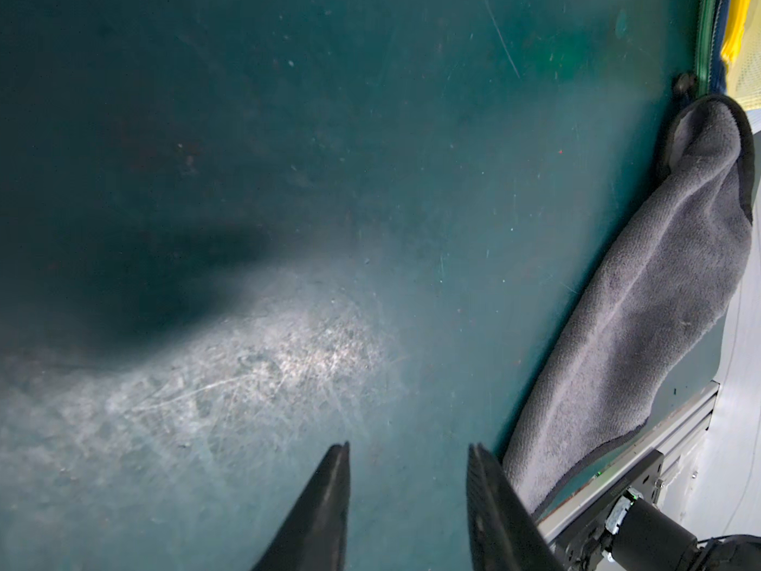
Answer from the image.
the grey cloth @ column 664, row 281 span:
30.0 centimetres
